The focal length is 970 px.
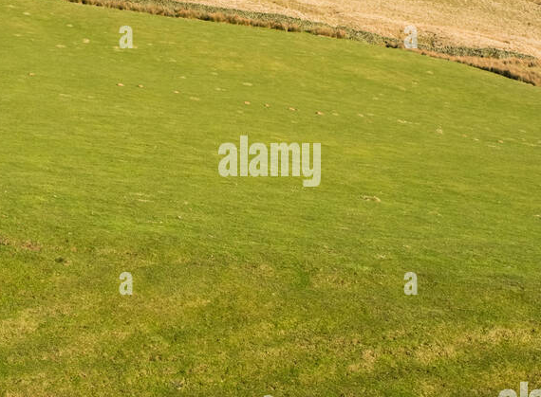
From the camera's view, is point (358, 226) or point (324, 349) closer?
point (324, 349)

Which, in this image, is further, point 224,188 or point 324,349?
point 224,188

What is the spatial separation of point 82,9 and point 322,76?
389 inches

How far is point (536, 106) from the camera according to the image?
30014mm

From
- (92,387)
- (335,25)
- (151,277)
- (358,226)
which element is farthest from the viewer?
(335,25)

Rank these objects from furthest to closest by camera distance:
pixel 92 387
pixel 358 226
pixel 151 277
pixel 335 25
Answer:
pixel 335 25 > pixel 358 226 > pixel 151 277 > pixel 92 387

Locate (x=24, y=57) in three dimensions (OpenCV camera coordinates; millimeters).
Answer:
(-6623, -3803, 26116)

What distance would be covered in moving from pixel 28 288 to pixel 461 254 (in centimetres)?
618

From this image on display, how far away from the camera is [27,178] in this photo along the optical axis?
1564cm

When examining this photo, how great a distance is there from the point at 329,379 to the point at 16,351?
3.38 meters

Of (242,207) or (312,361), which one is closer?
(312,361)

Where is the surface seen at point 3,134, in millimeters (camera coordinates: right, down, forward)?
(-5133, -1240, 18645)

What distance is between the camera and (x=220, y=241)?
13448mm

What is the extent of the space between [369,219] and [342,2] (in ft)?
117

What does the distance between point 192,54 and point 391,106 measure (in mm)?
6559

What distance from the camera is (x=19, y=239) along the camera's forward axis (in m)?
12.8

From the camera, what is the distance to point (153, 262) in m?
12.5

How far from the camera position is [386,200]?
17.3 meters

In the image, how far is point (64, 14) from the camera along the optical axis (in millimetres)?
32696

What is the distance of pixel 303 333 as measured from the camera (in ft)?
36.8

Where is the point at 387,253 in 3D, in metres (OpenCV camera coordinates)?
(1.66, 0.78, 13.75)

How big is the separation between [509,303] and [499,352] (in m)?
1.27

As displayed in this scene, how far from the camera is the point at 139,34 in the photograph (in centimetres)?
3121
